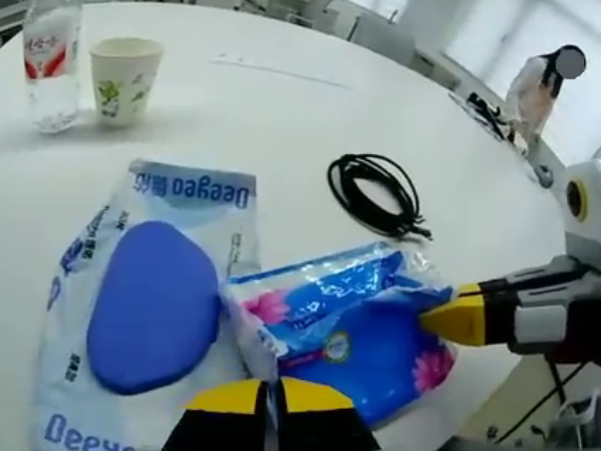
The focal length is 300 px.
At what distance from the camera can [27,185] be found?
169mm

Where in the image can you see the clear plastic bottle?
(51, 50)

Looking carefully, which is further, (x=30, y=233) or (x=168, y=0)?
(x=168, y=0)

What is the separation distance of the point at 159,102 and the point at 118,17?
49.5cm

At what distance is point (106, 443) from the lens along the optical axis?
0.091 m

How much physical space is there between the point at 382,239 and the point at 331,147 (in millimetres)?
143

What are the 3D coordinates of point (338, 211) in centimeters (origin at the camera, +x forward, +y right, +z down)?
(29.1, 3.7, -1.4)

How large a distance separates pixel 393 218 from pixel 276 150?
0.142 meters

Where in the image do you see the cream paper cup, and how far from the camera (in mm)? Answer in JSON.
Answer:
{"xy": [123, 78], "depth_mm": 209}

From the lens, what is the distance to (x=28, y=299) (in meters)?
0.125

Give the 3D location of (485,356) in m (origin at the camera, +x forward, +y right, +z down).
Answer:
(0.250, 0.200, 0.132)

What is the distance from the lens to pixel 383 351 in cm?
15.8

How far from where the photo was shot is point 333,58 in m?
0.727

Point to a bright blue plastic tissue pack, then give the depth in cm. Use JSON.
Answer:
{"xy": [354, 328], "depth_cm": 15.6}

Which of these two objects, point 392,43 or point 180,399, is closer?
point 180,399

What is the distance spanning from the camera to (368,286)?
0.598 ft

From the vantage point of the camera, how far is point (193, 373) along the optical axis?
14.3cm

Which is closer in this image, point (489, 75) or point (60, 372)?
point (60, 372)

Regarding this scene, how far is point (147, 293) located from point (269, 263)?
3.64 inches

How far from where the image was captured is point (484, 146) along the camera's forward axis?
2.861 ft
